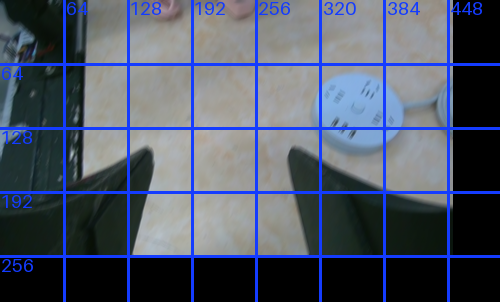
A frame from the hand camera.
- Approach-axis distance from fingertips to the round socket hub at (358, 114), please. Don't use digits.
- Thirteen centimetres
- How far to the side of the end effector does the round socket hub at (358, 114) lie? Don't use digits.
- Right by seventeen centimetres
